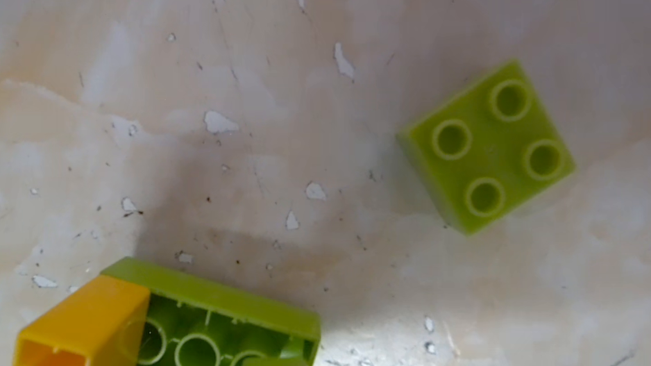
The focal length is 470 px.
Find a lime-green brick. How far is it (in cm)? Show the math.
Location: (484, 149)
Edges: (454, 97), (520, 203)
Span in the image = sqrt((520 - 454)^2 + (203 - 97)^2) = 125 px
True span ≈ 3.1 cm
Depth = focal length * true span / span in the image = 470 * 3.1 / 125 = 11.7 cm
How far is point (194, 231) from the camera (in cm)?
15.0
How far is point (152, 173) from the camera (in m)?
0.149
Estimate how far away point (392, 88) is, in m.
0.138
